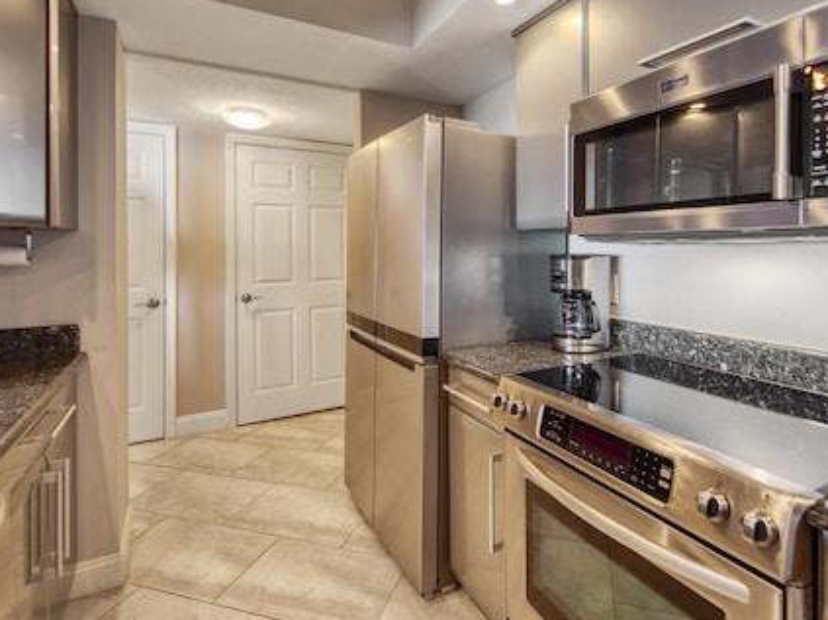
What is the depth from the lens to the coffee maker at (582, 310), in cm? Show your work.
Opposite edges: (582, 254), (582, 353)
Real span parallel to the image plane ≈ 37.4 cm
Span in pixels = 353 - 254 = 99 px
Focal length ≈ 500 px
Depth = focal length * real span / span in pixels = 500 * 37.4 / 99 = 188.9 cm
